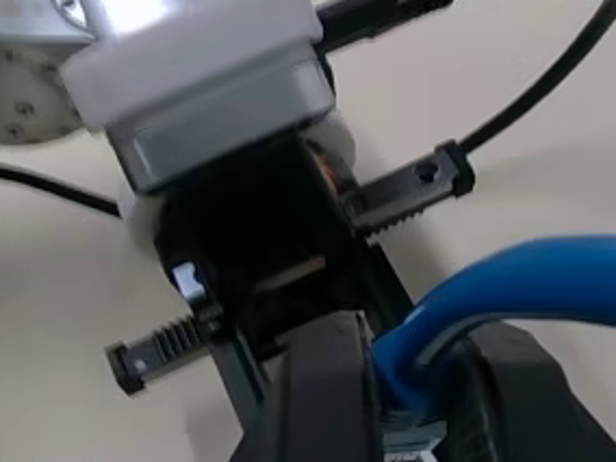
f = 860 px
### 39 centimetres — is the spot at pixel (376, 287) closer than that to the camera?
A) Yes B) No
A)

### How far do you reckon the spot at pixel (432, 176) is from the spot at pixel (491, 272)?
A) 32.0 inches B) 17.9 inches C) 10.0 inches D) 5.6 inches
D)

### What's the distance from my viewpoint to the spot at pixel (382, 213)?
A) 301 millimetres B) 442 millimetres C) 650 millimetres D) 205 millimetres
D)

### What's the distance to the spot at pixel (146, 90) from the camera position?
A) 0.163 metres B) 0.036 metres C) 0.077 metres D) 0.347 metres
A)

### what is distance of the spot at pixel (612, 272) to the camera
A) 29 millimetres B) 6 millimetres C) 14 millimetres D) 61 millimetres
D)

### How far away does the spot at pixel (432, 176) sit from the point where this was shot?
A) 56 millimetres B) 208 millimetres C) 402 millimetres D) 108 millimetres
B)

